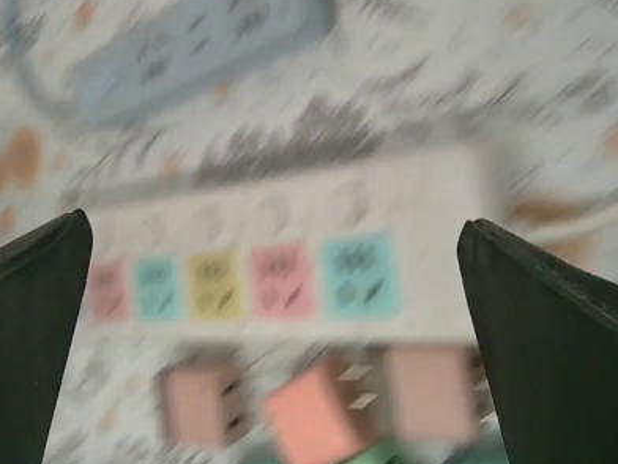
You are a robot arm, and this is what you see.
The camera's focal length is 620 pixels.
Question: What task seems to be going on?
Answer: The gripper seems to be getting ready to handle plugs or a power strip.

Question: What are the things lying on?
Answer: A floral-patterned surface

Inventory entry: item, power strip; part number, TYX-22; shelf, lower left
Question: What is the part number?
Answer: The part number is TYX-22.

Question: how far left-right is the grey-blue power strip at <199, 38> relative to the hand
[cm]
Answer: 4.2 centimetres left or so.

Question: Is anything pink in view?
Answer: Yes, there is.

